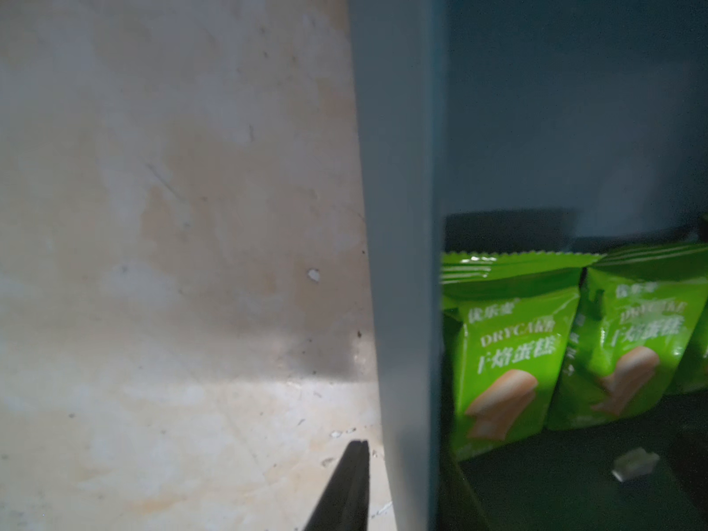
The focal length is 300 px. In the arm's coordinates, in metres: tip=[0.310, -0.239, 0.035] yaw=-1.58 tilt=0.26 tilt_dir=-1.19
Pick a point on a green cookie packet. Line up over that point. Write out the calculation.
Green cookie packet: pixel (648, 286)
Where the gripper would land: (368, 388)
Gap right in the picture ≈ 0.082 m
Gap up in the picture ≈ 0.044 m
Picture right, in the arm's axes = (cos(yaw), sin(yaw)) = (cos(-1.58), sin(-1.58)) = (-0.009, -1.000)
Picture up, in the arm's axes = (-sin(yaw), cos(yaw)) = (1.000, -0.009)
Move = gap right · picture right + gap up · picture up = 0.082 · (-0.009, -1.000) + 0.044 · (1.000, -0.009) = (0.043, -0.082) m
Goal = tip + move = (0.310, -0.239) + (0.043, -0.082) = (0.353, -0.321) m
Distance to move = √(0.043² + (-0.082)²) = 0.093 m
Lined up already (within 0.02 m)? 0.093 ≥ 0.02, so no
